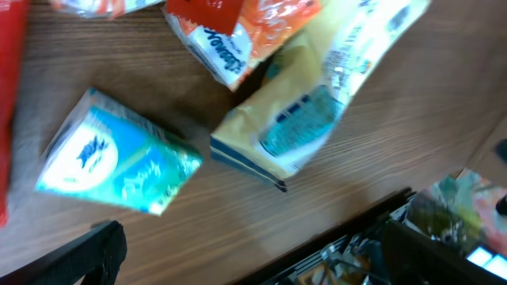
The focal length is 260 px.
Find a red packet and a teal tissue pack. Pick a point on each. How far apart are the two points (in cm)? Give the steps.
Red packet: at (214, 14), depth ≈ 11.1 cm
Teal tissue pack: at (119, 163), depth ≈ 13.4 cm
Offset across the image ≈ 8.5 cm
Depth offset = 13.4 − 11.1 = 2.3 cm
Distance = √(offset across the image² + depth offset²) = √(8.5² + 2.3²) = 8.8 cm
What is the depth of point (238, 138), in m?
0.16
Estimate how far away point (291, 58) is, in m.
0.16
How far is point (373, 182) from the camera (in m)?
0.45
